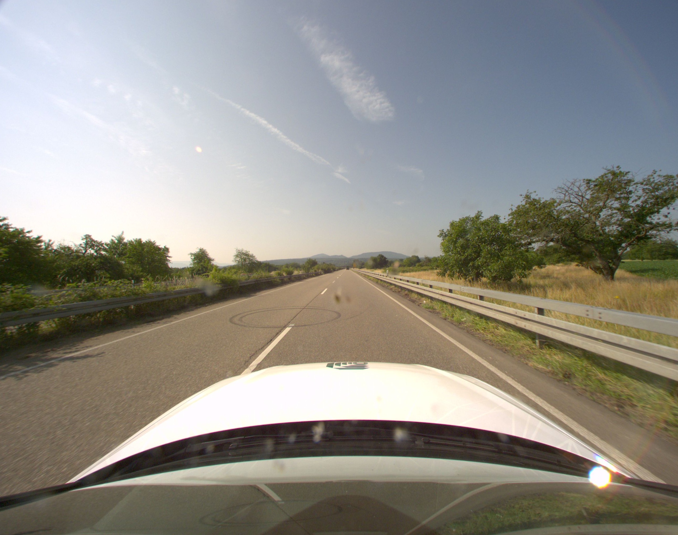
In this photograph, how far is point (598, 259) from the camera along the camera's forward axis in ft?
70.2

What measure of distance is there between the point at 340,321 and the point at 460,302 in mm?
3393

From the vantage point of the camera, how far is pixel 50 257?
840 inches

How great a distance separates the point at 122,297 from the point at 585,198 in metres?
30.0

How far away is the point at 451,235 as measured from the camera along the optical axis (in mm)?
22676

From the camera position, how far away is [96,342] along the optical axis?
18.5 feet

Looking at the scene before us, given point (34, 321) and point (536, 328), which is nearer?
point (536, 328)

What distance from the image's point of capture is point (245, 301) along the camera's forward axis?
40.3 feet

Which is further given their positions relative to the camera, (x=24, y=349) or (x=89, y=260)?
(x=89, y=260)

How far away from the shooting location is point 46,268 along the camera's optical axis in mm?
21433

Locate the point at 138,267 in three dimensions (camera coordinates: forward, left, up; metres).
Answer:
(36.71, 29.76, -0.21)

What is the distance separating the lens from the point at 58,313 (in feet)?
20.3

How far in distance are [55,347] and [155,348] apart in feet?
7.96

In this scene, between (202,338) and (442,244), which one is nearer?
(202,338)

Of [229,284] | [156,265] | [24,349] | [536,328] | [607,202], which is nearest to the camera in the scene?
[536,328]

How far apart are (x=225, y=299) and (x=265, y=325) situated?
818 centimetres

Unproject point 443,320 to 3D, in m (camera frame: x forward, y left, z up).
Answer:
(7.18, -2.81, -1.51)

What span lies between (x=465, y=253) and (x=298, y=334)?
20465mm

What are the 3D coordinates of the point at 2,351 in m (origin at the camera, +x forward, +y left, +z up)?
(5.13, 6.90, -1.70)

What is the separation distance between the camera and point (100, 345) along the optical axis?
214 inches

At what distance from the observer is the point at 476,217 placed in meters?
23.4

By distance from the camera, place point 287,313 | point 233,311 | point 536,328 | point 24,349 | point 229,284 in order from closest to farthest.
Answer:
point 536,328
point 24,349
point 287,313
point 233,311
point 229,284

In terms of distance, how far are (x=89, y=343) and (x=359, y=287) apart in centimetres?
1521
